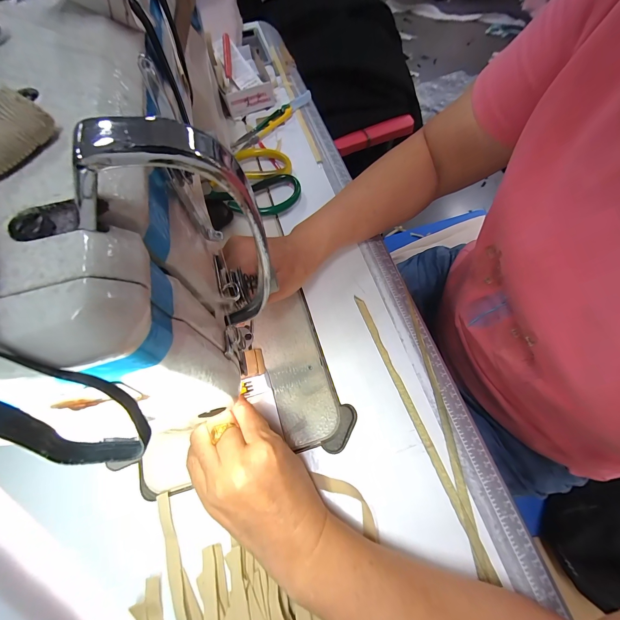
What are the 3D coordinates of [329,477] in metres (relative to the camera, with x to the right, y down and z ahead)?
(0.016, 0.140, 0.240)

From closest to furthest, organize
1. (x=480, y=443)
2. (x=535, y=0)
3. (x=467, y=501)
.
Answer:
(x=467, y=501)
(x=480, y=443)
(x=535, y=0)

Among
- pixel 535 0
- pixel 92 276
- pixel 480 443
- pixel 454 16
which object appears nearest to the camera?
pixel 92 276

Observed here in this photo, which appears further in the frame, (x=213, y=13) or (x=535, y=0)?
(x=535, y=0)

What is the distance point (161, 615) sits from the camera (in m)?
0.21

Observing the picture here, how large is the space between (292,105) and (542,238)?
0.37m

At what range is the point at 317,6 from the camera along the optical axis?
78.5cm

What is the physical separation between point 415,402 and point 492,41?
8.185ft

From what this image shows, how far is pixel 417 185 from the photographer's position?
316 millimetres

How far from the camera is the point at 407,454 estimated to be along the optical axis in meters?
0.24

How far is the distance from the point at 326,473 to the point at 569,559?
17.38 inches

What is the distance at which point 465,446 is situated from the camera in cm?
24.7

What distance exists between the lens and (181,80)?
169 mm

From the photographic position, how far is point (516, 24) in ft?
5.70

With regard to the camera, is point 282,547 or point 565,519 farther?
point 565,519

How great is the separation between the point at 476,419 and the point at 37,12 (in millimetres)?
496

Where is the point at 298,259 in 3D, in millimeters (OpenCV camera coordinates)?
(-11, -45, 256)

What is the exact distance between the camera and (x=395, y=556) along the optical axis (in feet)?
0.65

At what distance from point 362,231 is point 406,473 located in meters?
0.23

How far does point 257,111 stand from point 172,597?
1.782 feet

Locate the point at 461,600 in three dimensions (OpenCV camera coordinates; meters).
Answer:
(0.095, 0.182, 0.180)

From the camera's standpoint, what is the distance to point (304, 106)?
0.42 metres

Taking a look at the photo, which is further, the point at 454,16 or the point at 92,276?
the point at 454,16
